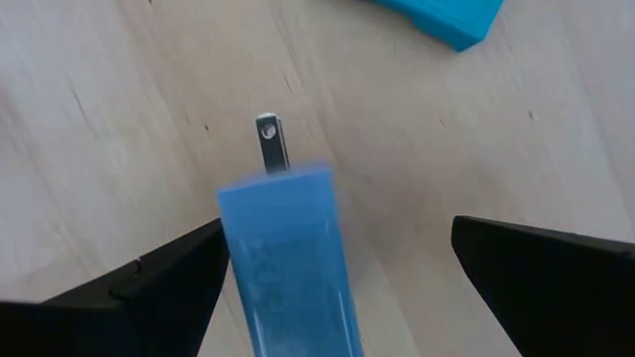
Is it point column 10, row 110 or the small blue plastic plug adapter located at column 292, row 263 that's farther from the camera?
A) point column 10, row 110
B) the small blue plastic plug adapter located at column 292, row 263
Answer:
A
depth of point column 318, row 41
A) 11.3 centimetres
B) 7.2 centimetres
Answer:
A
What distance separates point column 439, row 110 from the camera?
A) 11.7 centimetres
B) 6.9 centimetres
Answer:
A
